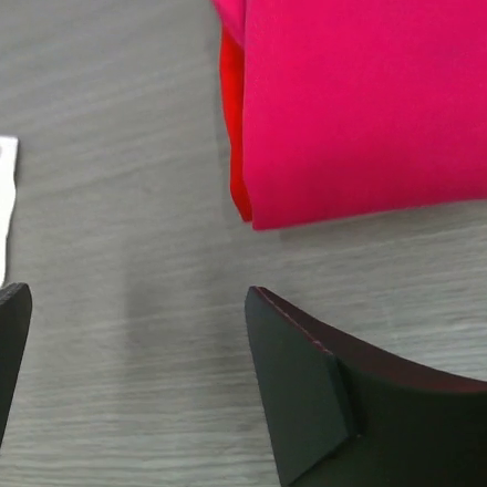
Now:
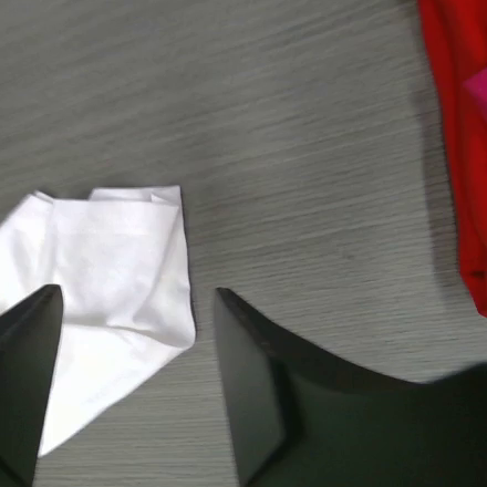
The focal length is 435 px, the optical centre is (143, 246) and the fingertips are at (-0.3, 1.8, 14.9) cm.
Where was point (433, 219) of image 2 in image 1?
[221, 151]
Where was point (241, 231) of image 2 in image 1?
[57, 171]
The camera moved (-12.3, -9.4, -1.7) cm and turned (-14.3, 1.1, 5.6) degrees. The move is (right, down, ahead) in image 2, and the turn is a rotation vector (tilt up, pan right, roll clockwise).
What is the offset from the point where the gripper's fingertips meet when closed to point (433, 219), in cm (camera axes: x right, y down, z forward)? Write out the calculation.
Match in image 1: (221, 151)
Lens distortion: small
Without the rotation = (221, 151) rotated by (14.3, -1.1, -5.6) degrees = (203, 21)
Disparity in x = 203 - 433 = -230 px
Pixels from centre = 203 - 143 = 60 px
Depth = (focal length * move right - pixels from centre * move ahead) / disparity = (435 * (-12.3) - 60 * (-1.7)) / (-230) = (-5350.5 - (-102)) / (-230) = -5248.5 / (-230) = 22.8 cm
Right of the camera: about 15.4 cm
Down from the camera: about -1.4 cm
Offset = (right, down, depth) - fingertips = (15.4, -1.4, 22.8) - (-0.3, 1.8, 14.9) = (15.7, -3.2, 7.9) cm
Between the fingers? no
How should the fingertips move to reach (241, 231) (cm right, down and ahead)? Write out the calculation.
Match in image 1: (57, 171)
Lens distortion: small
Without the rotation = (57, 171) rotated by (14.3, -1.1, -5.6) degrees = (28, 61)
Disparity in x = 28 - 241 = -213 px
Pixels from centre = 28 - 143 = -115 px
Depth = (focal length * move right - pixels from centre * move ahead) / disparity = (435 * (-12.3) - (-115) * (-1.7)) / (-213) = (-5350.5 - 195.5) / (-213) = -5546 / (-213) = 26.0 cm
Right of the camera = (x - centre x) * depth / focal length = (241 - 143) * 26.0 / 435 = 5.9 cm
Down from the camera = (y - centre y) * depth / focal length = (231 - 246) * 26.0 / 435 = -0.9 cm
Offset = (right, down, depth) - fingertips = (5.9, -0.9, 26.0) - (-0.3, 1.8, 14.9) = (6.2, -2.7, 11.1) cm
Between the fingers? no
